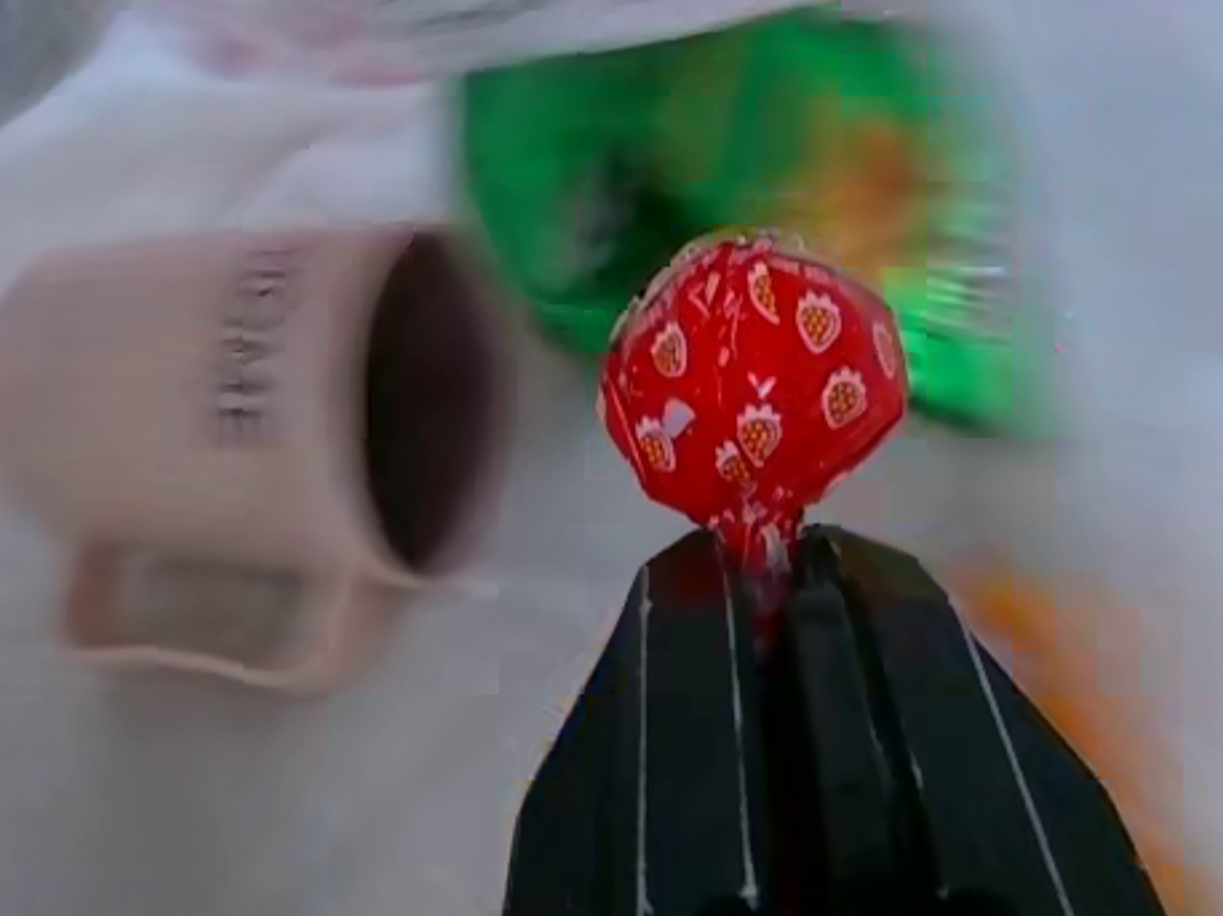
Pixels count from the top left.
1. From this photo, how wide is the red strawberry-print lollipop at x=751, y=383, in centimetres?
The red strawberry-print lollipop at x=751, y=383: about 2.5 centimetres.
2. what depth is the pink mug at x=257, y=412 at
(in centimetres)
Depth: 20.1 centimetres.
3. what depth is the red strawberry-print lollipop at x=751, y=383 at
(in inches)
3.6 inches.
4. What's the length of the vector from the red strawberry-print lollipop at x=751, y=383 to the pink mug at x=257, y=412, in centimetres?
I'd say 13.8 centimetres.
